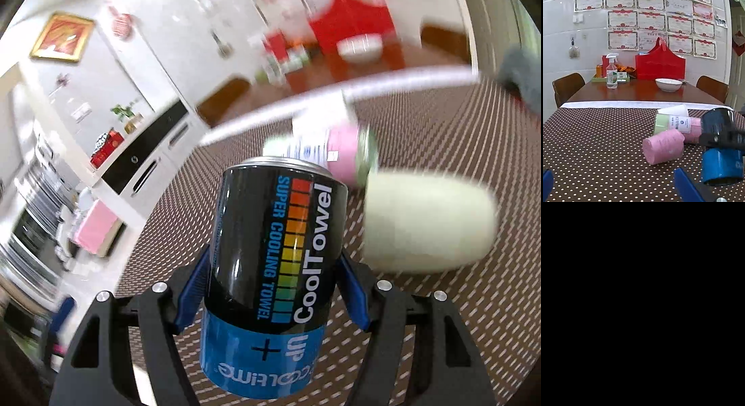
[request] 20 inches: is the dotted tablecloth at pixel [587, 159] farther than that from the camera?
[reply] no
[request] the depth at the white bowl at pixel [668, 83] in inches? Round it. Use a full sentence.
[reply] By my estimate, the white bowl at pixel [668, 83] is 35 inches from the camera.
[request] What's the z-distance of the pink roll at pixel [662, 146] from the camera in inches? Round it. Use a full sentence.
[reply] The pink roll at pixel [662, 146] lies at roughly 11 inches from the camera.
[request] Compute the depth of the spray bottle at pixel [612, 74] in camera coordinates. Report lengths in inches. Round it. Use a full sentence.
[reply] The image puts the spray bottle at pixel [612, 74] at a depth of 36 inches.
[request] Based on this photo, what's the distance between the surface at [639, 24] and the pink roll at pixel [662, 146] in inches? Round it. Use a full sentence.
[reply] The direct distance between the surface at [639, 24] and the pink roll at pixel [662, 146] works out to 51 inches.
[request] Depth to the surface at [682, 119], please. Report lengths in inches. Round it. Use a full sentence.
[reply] Looking through the camera, the surface at [682, 119] is about 15 inches away.
